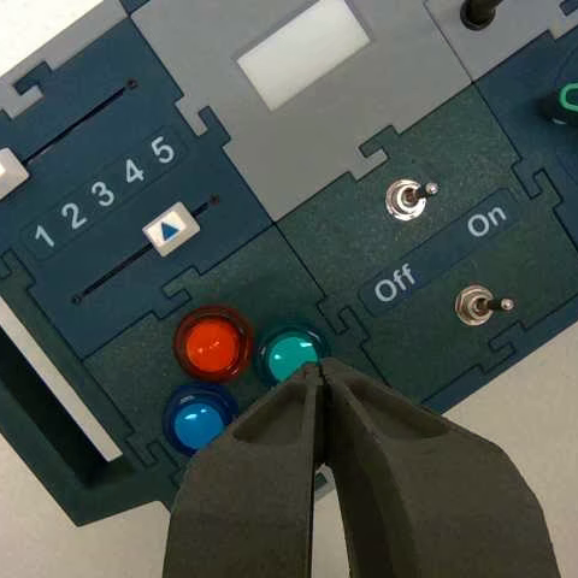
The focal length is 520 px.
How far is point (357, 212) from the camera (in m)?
0.212
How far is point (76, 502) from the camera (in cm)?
22.1
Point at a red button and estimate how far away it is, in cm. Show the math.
Pixel: (213, 331)
Opposite edges: (174, 344), (251, 344)
Span in pixels = 251 - 174 = 77 px
Actual span ≈ 3.1 cm
Distance = focal length × actual span / span in pixels = 520 × 3.1 / 77 = 20.9 cm
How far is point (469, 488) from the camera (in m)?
0.073
